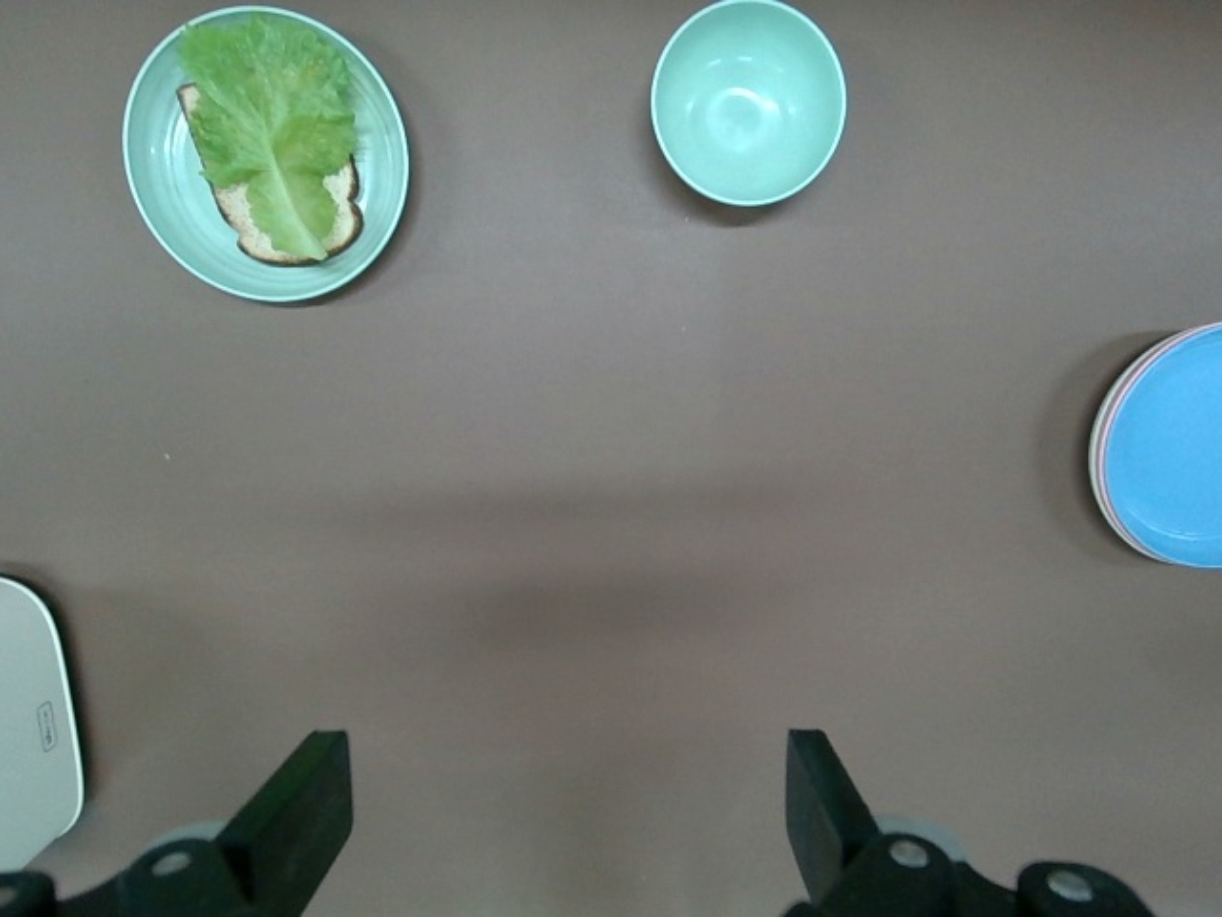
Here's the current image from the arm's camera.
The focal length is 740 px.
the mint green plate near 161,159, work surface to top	17 mm
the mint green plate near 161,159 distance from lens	536 mm
